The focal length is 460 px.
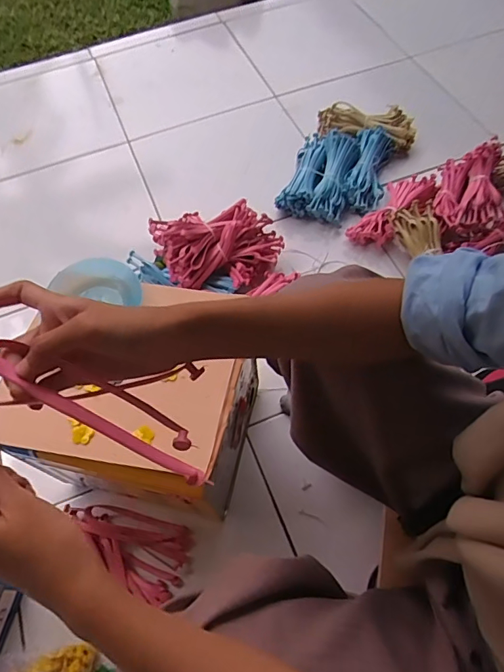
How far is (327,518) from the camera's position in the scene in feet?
2.262

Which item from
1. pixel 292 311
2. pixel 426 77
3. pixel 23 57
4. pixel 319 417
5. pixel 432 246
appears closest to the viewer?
pixel 292 311

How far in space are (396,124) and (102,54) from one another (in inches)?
32.03

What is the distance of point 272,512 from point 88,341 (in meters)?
0.497

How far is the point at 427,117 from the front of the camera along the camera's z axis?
4.282 feet

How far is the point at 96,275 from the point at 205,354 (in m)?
0.337

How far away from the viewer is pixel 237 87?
1.380m

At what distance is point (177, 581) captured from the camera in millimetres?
650

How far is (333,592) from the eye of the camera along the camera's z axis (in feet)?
1.412

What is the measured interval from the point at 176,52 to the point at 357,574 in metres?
1.357

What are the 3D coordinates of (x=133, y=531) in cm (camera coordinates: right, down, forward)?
(-17.4, 28.7, 66.9)

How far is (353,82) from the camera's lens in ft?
3.871

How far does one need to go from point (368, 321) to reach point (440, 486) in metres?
0.212

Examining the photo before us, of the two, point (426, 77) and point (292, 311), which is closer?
point (292, 311)

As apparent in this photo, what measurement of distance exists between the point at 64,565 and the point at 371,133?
3.187 ft

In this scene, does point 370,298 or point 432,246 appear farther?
point 432,246

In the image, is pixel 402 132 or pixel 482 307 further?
pixel 402 132

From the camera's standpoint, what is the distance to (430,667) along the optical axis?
1.188 feet

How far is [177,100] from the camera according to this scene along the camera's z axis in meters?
1.364

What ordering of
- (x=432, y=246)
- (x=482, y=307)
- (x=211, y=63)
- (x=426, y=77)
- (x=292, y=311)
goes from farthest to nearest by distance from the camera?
(x=211, y=63), (x=426, y=77), (x=432, y=246), (x=292, y=311), (x=482, y=307)

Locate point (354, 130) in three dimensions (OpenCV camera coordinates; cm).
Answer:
(22.1, -44.6, 100.6)

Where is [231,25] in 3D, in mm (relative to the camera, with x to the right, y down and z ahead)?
(-59, -875, 1313)

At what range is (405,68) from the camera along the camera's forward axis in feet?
3.807
